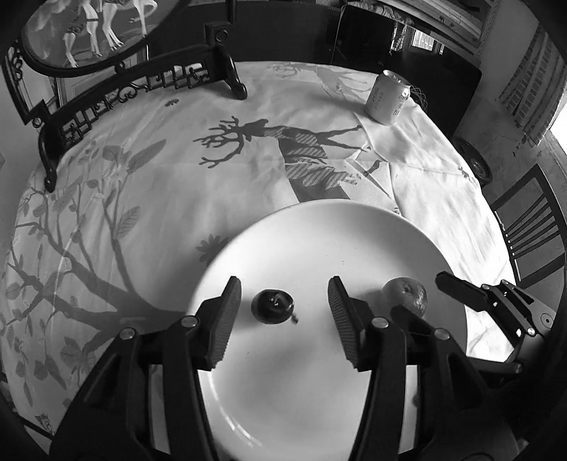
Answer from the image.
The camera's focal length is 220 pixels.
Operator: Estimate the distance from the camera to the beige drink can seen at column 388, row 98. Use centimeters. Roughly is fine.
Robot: I'd estimate 29 centimetres.
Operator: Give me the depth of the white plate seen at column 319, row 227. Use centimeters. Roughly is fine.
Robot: Its depth is about 19 centimetres.
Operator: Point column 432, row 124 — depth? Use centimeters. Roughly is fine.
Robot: The depth is 36 centimetres.
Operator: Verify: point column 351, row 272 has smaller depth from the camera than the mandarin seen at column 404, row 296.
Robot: No
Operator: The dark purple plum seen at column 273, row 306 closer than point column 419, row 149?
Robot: Yes
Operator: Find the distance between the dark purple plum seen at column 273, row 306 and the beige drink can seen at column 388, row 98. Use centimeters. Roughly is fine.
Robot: My estimate is 35 centimetres.
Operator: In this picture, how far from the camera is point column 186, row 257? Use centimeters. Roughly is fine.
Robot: Close to 18 centimetres.
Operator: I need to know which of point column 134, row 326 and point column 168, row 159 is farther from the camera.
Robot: It would be point column 168, row 159.
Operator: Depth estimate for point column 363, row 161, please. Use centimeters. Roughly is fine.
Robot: I'd say 26 centimetres.
